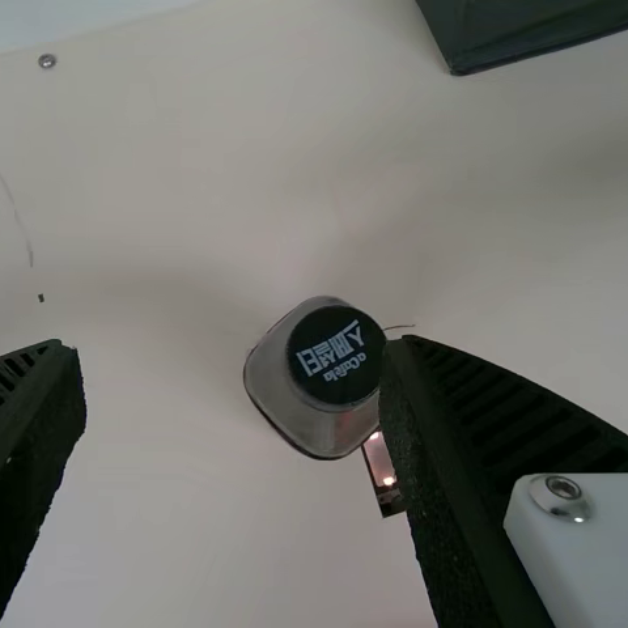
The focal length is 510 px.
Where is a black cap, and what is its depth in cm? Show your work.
Position in the image: (336, 343)
Edge pixels: (327, 402), (342, 307)
Size in pixels = √((342 - 327)² + (402 - 307)²) = 96 px
Real size ≈ 3.6 cm
Distance from the camera = focal length · real size / size in pixels = 510 · 3.6 / 96 = 19.1 cm
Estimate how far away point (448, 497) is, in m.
0.07
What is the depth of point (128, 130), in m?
0.41
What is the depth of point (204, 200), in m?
0.39
